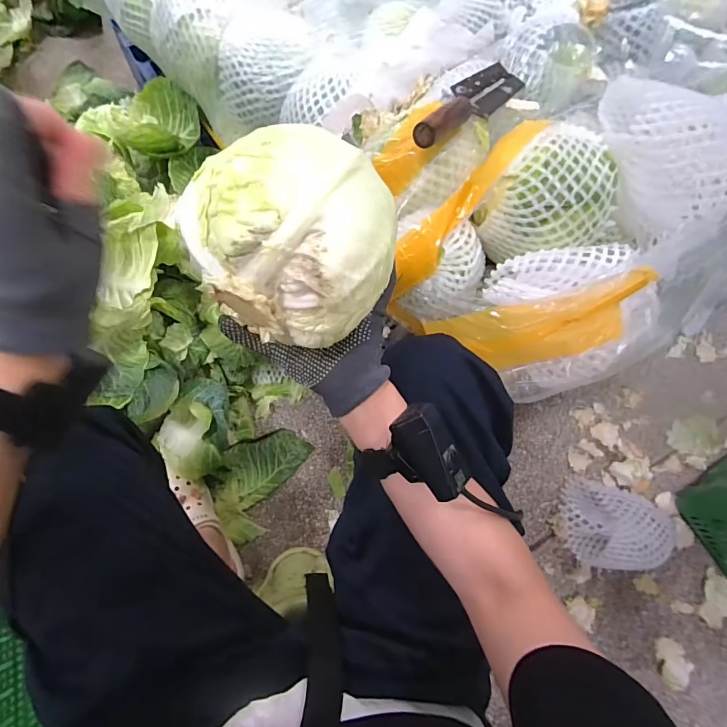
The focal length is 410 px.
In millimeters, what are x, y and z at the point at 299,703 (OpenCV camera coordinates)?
(-53, 270, 320)

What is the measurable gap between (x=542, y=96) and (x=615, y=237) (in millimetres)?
230

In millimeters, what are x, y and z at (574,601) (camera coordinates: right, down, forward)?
(361, 415, 742)

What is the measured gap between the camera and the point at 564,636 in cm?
29.1

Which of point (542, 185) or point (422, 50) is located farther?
point (422, 50)

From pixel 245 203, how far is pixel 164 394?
488 millimetres

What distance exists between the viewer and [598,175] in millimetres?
477

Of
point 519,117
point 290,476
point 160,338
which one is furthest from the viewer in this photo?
point 290,476

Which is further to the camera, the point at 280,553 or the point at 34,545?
the point at 280,553

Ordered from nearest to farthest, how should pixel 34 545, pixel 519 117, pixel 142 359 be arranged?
pixel 34 545, pixel 519 117, pixel 142 359

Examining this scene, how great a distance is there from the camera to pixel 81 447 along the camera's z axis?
0.314m

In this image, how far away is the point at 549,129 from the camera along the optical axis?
1.662 ft

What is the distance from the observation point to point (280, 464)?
0.769 meters

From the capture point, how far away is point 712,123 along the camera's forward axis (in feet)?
1.547

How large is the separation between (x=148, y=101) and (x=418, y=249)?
2.128 ft

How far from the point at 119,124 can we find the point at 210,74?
181 millimetres

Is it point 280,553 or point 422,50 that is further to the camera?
point 280,553

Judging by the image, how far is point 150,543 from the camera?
34.5cm

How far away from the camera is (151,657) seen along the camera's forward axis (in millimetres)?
321

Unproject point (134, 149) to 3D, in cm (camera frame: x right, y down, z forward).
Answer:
(-41.0, -38.0, 69.8)

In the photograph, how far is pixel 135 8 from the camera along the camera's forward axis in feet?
2.140

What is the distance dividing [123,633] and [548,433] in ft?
2.556

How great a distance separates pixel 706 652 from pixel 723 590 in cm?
10.8
